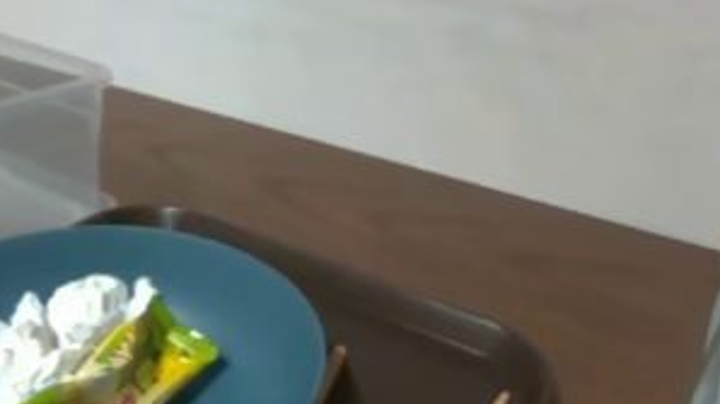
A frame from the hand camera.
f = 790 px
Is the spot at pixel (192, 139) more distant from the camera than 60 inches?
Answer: No
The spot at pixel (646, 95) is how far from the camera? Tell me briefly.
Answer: Approximately 22.4 inches.
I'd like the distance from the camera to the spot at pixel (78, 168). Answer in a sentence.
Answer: It's about 19.0 inches away.
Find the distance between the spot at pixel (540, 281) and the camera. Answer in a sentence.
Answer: I'd say 20.2 inches.
